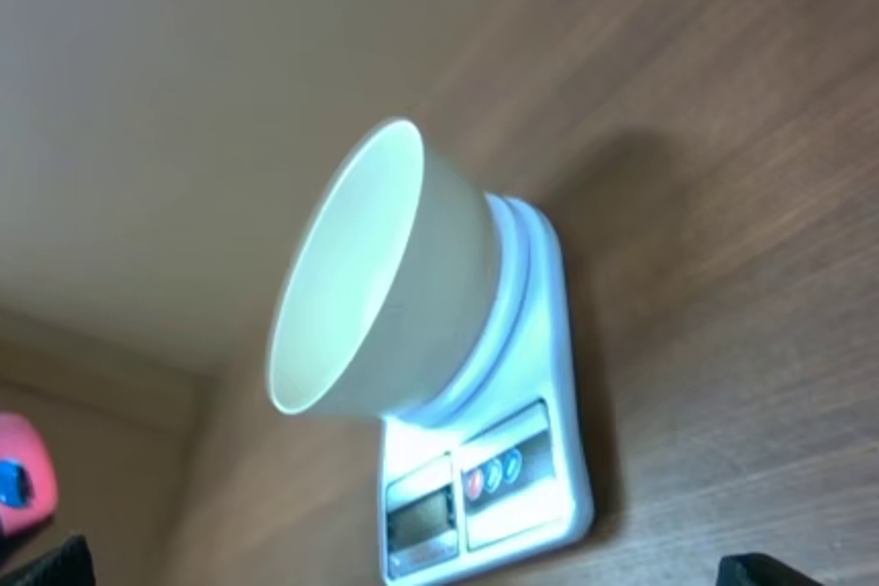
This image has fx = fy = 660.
How far should the end effector advance along its axis to be level with the small white rectangular scale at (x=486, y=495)?
a: 47.7 cm
b: 18.5 cm
c: 76.7 cm
d: 29.7 cm
Answer:
b
The small white rectangular scale, left or right of the fingertips, and how much?
a: 3.4 cm to the left
b: 3.4 cm to the right
Answer:
b
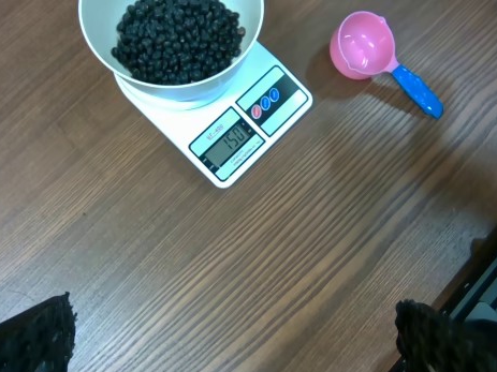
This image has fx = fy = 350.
How far should the end effector advance along its axis to be level with the scoop at (x=363, y=42)?
a: 55.9 cm
b: 38.3 cm
Answer:
b
The bowl at (x=100, y=33), left or right of the fingertips, and how much?
a: 13.8 cm to the left
b: 13.8 cm to the right
Answer:
a
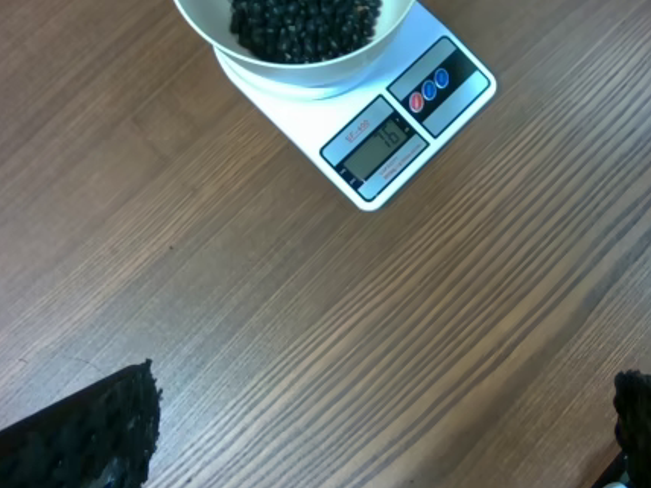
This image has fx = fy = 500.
How far should the end effector advance along its axis to be level with the bowl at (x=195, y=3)?
a: 27.8 cm
b: 15.7 cm
Answer:
a
The scale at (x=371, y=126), left or right of the fingertips, and how much?
a: 2.1 cm to the right
b: 2.1 cm to the left
Answer:
b
